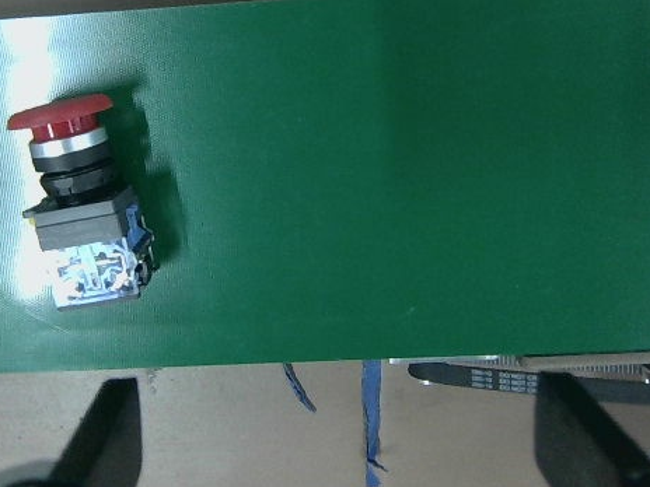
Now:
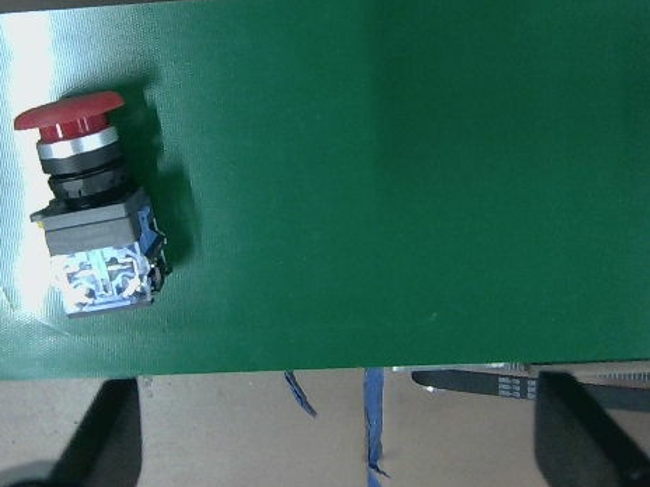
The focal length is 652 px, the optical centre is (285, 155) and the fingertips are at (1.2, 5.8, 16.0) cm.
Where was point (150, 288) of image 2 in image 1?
[137, 283]
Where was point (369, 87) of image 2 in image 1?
[365, 89]
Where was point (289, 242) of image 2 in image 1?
[275, 240]
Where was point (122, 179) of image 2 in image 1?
[111, 178]
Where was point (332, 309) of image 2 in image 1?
[326, 303]
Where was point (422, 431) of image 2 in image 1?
[420, 426]
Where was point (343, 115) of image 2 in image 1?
[336, 116]
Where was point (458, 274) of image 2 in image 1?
[453, 270]
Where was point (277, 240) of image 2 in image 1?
[263, 238]
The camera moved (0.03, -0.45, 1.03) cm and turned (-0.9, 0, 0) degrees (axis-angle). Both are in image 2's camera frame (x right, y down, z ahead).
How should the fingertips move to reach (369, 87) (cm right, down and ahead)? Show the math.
In image 1: (365, 89)
Lens distortion: small
Corrected for the turn = (365, 89) rotated by (0.9, 0, 0) degrees = (365, 79)
Shift in y = 79 - 87 = -8 px, too small to triangulate
Estimated depth ~ 24.8 cm
Right of the camera = (x - centre x) * depth / focal length = (369 - 285) * 24.8 / 652 = 3.2 cm
Down from the camera = (y - centre y) * depth / focal length = (87 - 155) * 24.8 / 652 = -2.6 cm
From the fingertips = (right, down, depth) - fingertips = (3.2, -2.6, 24.8) - (1.2, 5.8, 16.0) = (2.0, -8.4, 8.8) cm
Between the fingers? no
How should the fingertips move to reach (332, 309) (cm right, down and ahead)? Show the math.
In image 1: (326, 303)
Lens distortion: small
Corrected for the turn = (326, 303) rotated by (0.9, 0, 0) degrees = (326, 292)
Shift in y = 292 - 309 = -17 px
Pixels from centre = 292 - 155 = 137 px
Depth = (focal length * move down - pixels from centre * move ahead) / shift = (652 * (-0.45) - 137 * 1.03) / (-17) = (-293.4 - 141.11) / (-17) = -434.51 / (-17) = 25.6 cm
Right of the camera = (x - centre x) * depth / focal length = (332 - 285) * 25.6 / 652 = 1.8 cm
Down from the camera = (y - centre y) * depth / focal length = (309 - 155) * 25.6 / 652 = 6.0 cm
From the fingertips = (right, down, depth) - fingertips = (1.8, 6.0, 25.6) - (1.2, 5.8, 16.0) = (0.6, 0.2, 9.6) cm
Between the fingers? no
